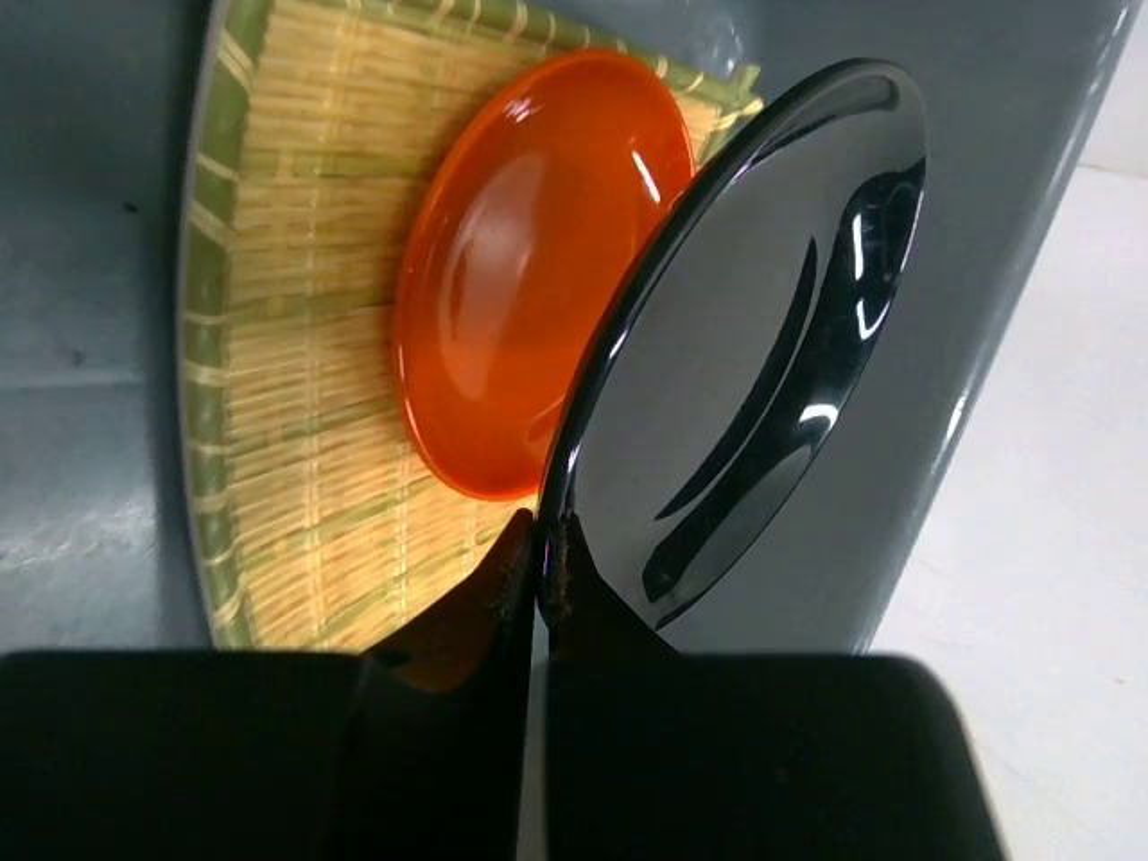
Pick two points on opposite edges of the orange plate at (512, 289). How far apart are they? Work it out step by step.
Real size ≈ 14.0 cm
Opposite edges: (423, 458), (621, 56)
Apparent size = sqrt((621 - 423)^2 + (458 - 56)^2) = 448 px
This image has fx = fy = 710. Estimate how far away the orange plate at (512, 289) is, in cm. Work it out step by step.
Depth = focal length * real size / apparent size = 710 * 14.0 / 448 = 22.2 cm
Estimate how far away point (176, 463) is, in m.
0.17
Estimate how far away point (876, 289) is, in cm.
22.2
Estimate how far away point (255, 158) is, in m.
0.15
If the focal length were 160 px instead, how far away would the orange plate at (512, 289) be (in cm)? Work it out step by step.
Depth = focal length * real size / apparent size = 160 * 14.0 / 448 = 5.0 cm
